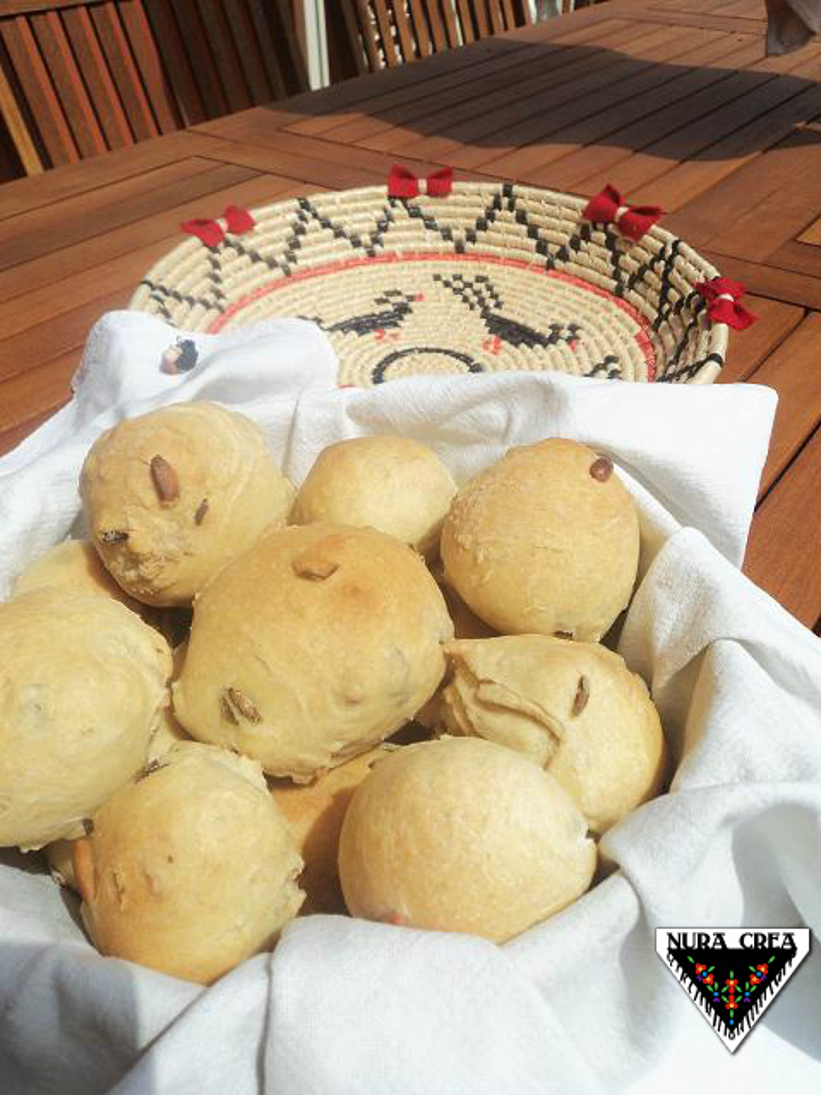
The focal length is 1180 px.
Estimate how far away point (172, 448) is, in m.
0.390
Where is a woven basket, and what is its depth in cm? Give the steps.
Pixel: (455, 287)
Endpoints: (156, 266), (722, 328)
Size in pixels = √((722 − 156)² + (328 − 266)²) = 569 px
Actual size ≈ 30.0 cm
Distance = focal length × actual size / size in pixels = 1180 × 30.0 / 569 = 62.2 cm
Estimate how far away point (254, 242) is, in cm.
62.9
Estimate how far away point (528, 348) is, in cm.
58.9
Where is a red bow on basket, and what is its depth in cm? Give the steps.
Pixel: (623, 213)
Endpoints: (588, 203), (655, 223)
Size in pixels = √((655 − 588)² + (223 − 203)²) = 70 px
Actual size ≈ 3.6 cm
Distance = focal length × actual size / size in pixels = 1180 × 3.6 / 70 = 60.7 cm
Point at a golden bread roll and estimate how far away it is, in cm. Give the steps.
Pixel: (311, 648)
Endpoints: (184, 727), (431, 576)
Size in pixels = √((431 − 184)² + (727 − 576)²) = 289 px
Actual size ≈ 8.9 cm
Distance = focal length × actual size / size in pixels = 1180 × 8.9 / 289 = 36.3 cm
